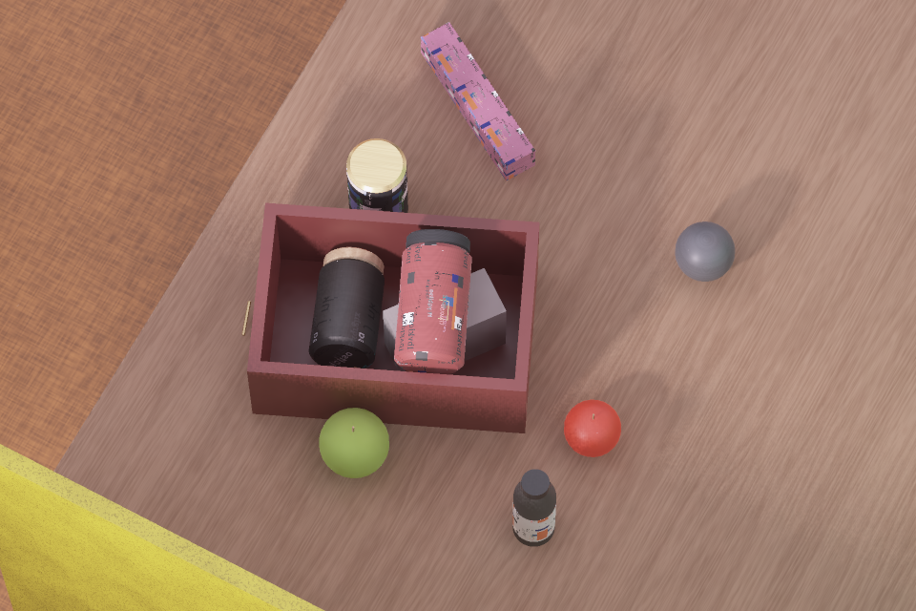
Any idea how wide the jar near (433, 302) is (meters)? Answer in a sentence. Measured across, the jar near (433, 302) comes to 0.07 m.
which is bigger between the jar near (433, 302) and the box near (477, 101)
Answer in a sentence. Of the jar near (433, 302) and the box near (477, 101), the bigger one in real life is the box.
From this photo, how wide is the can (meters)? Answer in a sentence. Width-wise, the can comes in at 0.06 m.
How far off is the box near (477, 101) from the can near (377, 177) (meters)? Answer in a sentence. The Euclidean distance from the can near (377, 177) to the box near (477, 101) measures 0.19 m.
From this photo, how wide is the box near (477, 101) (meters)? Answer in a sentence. For the box near (477, 101), the width is 0.05 m.
